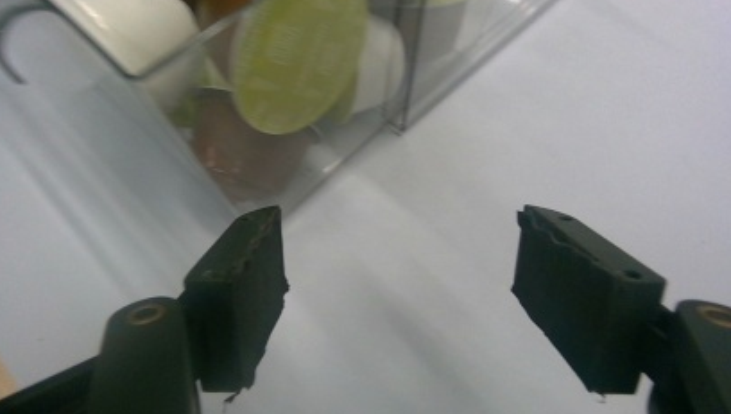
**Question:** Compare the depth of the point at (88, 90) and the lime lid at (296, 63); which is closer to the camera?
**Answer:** Going with the lime lid at (296, 63).

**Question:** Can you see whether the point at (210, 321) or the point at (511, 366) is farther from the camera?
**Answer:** The point at (511, 366), I'd say.

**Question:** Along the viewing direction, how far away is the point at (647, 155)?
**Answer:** I'd say 19.5 centimeters.

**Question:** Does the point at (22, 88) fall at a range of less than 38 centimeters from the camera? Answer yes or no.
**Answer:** yes

